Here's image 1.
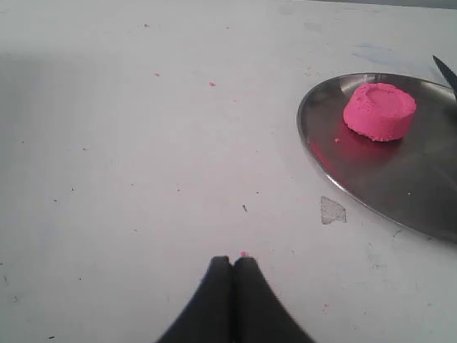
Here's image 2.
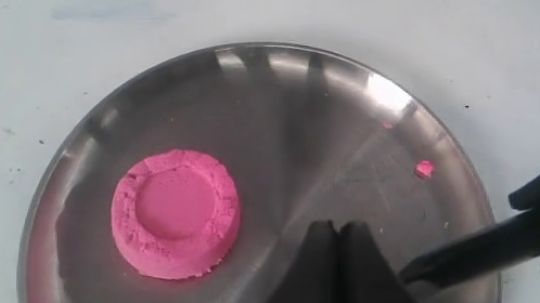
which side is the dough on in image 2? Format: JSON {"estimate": "left"}
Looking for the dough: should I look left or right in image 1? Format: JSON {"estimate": "right"}
